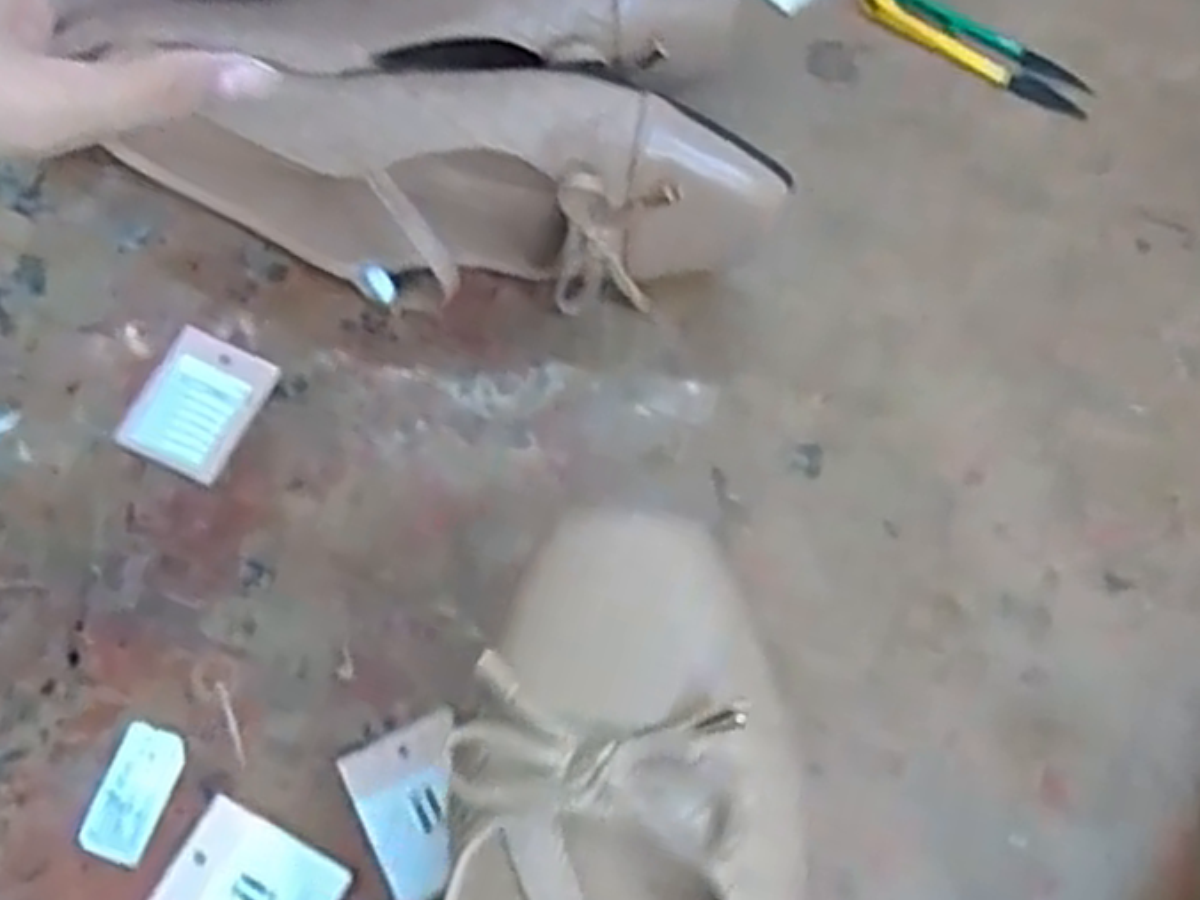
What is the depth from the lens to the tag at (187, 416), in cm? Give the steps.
Edges: (233, 345), (159, 467)
Real size across the line of sight ≈ 5.1 cm
Size in the image = sqrt((233 - 159)^2 + (467 - 345)^2) = 143 px
Focal length ≈ 1310 px
Distance = focal length * real size / size in the image = 1310 * 5.1 / 143 = 46.7 cm
